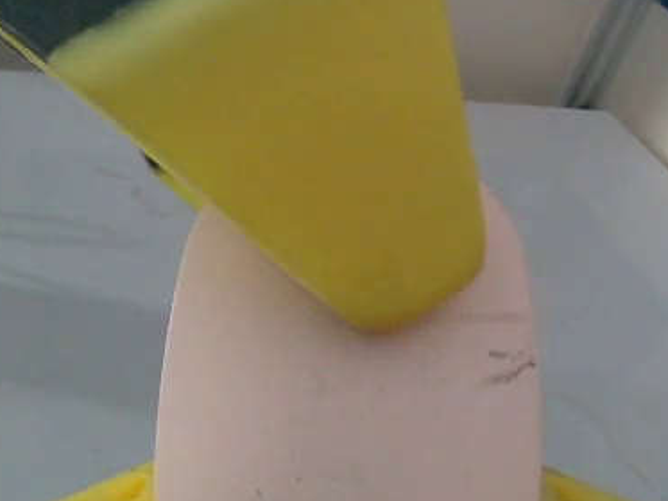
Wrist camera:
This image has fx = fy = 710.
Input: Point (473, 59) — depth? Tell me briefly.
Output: Maybe 813 mm.
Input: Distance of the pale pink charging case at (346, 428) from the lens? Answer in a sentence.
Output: It's 70 mm away.
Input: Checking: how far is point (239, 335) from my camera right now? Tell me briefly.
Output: Around 73 mm.
